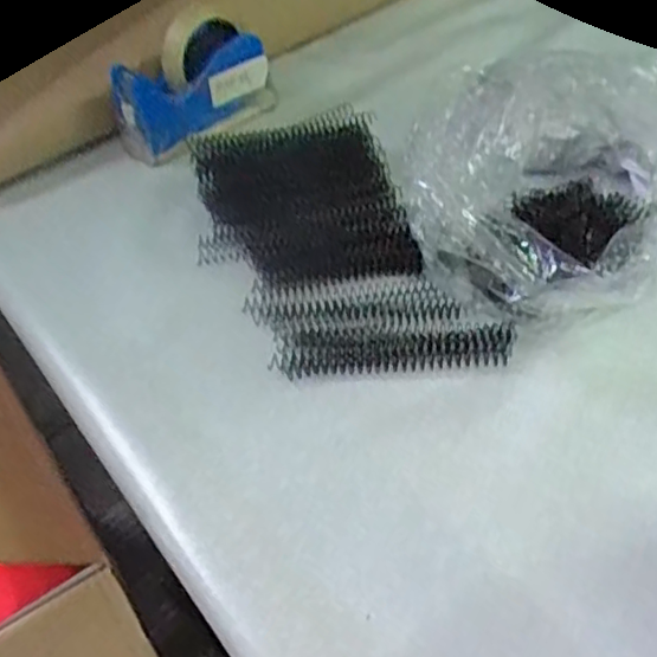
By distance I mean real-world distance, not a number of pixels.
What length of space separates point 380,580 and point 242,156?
399mm

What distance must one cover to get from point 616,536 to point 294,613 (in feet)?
0.614

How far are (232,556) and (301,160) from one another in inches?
14.28

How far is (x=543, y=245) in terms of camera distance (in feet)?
1.433

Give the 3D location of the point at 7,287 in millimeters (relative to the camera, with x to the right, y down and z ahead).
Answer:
(-269, -35, 610)

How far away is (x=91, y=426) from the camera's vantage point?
511mm

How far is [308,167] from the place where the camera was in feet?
2.127

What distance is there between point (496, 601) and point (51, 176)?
1.896ft

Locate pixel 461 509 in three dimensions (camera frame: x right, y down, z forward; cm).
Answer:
(7.9, 10.7, 43.3)

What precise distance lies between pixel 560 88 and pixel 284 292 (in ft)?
0.822

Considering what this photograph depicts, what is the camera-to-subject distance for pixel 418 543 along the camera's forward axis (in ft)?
1.378

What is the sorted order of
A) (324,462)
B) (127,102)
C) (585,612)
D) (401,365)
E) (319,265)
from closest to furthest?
(585,612) < (324,462) < (401,365) < (319,265) < (127,102)

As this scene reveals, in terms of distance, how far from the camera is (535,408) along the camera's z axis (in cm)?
48.2

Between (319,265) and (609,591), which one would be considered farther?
(319,265)

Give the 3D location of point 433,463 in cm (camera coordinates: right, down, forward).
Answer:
(6.6, 8.5, 45.8)

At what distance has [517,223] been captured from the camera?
1.451 ft

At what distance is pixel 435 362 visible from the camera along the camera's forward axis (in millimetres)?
525

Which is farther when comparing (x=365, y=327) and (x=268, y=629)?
(x=365, y=327)

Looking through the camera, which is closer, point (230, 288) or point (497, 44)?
point (230, 288)

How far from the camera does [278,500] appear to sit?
1.461 ft

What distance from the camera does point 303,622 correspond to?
1.290ft

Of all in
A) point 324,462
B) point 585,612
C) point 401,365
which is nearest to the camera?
point 585,612

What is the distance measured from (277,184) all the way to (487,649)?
41.8 centimetres
